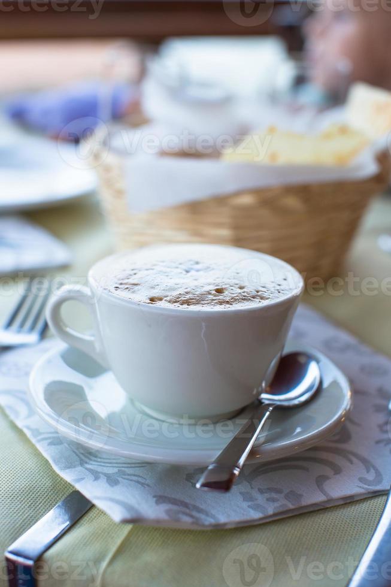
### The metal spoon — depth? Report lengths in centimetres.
45.5 cm, roughly.

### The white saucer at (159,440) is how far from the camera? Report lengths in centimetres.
Close to 41.3 cm.

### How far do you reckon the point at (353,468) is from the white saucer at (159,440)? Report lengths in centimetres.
Looks like 8.9 cm.

